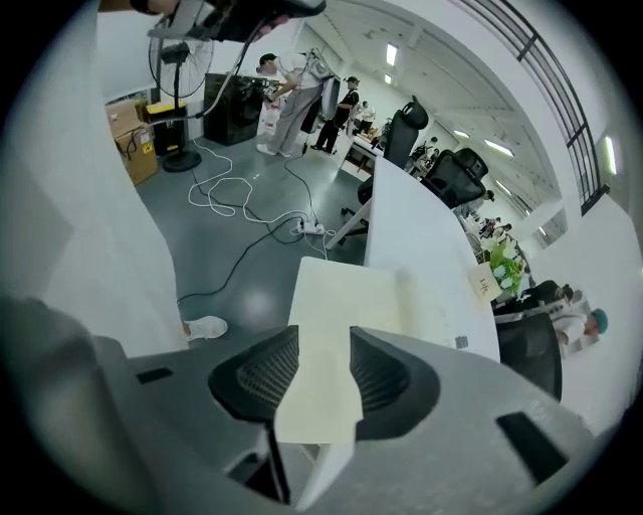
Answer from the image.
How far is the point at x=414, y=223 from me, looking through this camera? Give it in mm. 377mm
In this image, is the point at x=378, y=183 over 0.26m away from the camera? yes
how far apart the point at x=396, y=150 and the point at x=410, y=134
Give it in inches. 9.3in
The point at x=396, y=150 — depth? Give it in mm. 821mm
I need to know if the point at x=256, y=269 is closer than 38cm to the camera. no
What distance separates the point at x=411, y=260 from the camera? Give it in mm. 278mm
